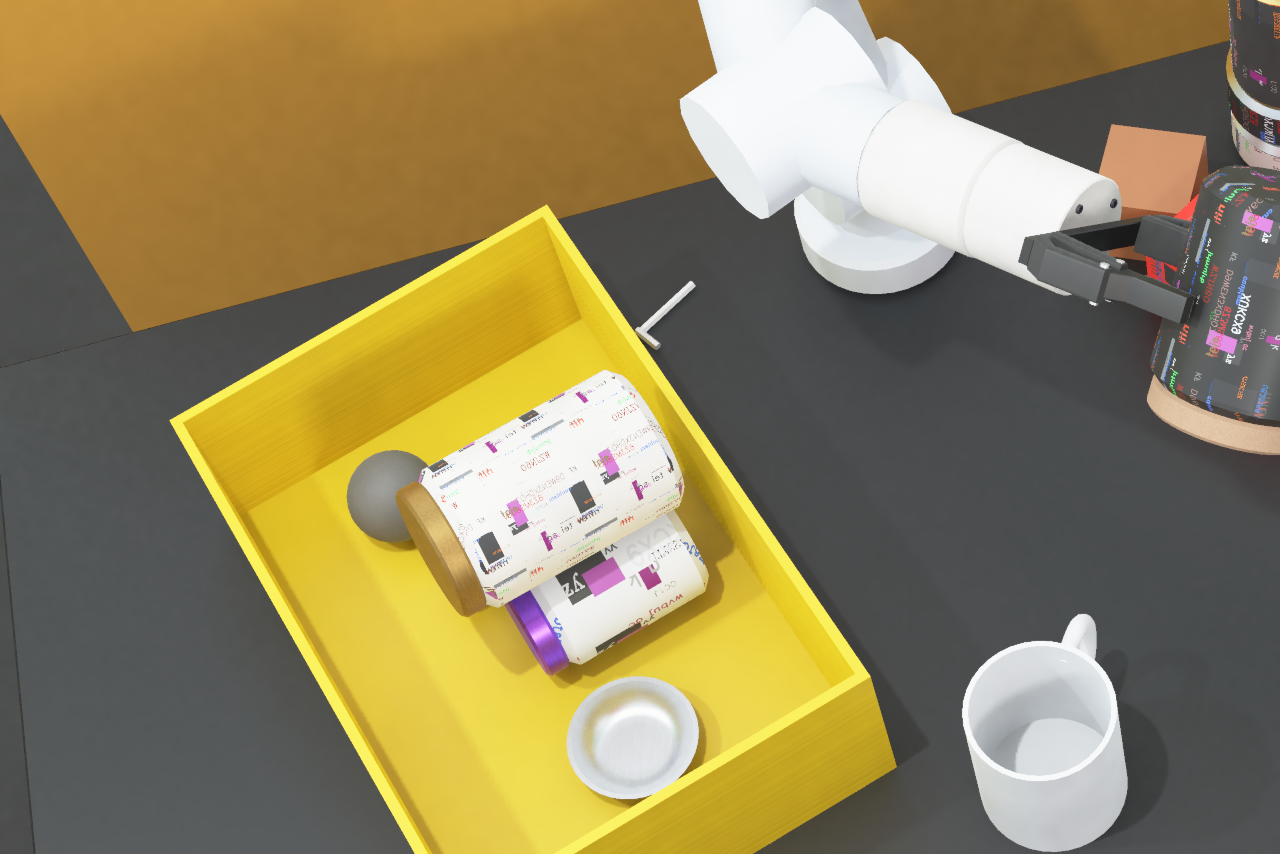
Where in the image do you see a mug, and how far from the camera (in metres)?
(1047, 733), 1.847 metres

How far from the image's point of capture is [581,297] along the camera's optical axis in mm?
1991

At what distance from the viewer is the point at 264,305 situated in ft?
6.906

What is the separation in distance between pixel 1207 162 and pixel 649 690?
47.5 cm

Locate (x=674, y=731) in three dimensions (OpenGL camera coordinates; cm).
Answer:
(2.0, -17.7, -188.8)

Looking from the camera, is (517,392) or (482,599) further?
(517,392)

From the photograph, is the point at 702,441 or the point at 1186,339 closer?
the point at 1186,339

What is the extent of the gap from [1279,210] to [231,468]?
0.727 metres

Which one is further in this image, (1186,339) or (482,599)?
(482,599)

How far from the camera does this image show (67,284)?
320.9 cm

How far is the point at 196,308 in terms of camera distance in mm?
2632

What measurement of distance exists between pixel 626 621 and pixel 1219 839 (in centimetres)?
36.0

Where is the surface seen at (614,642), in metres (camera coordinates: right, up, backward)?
(-0.015, -0.126, -1.898)

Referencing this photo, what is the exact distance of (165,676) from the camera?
6.494 feet

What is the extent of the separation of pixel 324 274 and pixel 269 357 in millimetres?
547

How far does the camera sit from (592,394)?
1.833m

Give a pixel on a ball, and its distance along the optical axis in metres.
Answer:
(379,493), 1.949 metres

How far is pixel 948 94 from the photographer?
8.454 feet

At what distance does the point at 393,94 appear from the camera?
2.448 m
